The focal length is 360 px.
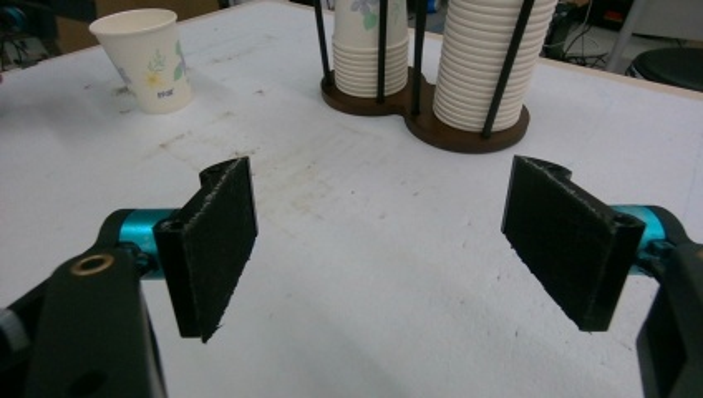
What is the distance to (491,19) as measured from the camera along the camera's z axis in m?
0.23

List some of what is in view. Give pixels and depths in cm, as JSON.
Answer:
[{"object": "cup", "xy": [143, 57], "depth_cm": 31.4}]

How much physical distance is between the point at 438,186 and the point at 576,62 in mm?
1845

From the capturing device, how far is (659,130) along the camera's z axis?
0.30 m

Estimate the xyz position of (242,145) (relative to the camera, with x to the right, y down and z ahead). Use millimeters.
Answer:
(-93, -46, 310)

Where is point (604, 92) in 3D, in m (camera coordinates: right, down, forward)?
(0.251, -0.106, 0.355)

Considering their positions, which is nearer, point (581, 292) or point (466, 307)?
point (581, 292)

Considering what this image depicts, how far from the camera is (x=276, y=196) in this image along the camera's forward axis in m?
0.26

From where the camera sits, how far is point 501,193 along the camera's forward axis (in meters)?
0.25

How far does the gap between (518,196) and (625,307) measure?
0.14m

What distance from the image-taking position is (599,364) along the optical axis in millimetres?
164

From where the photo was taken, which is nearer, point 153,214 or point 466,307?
point 153,214

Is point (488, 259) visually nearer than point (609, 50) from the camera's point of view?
Yes

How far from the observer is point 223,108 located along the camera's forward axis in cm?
36.1

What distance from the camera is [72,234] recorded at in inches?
9.42

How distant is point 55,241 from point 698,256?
0.31 meters

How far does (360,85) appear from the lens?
1.096 feet

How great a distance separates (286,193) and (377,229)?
7.4 centimetres
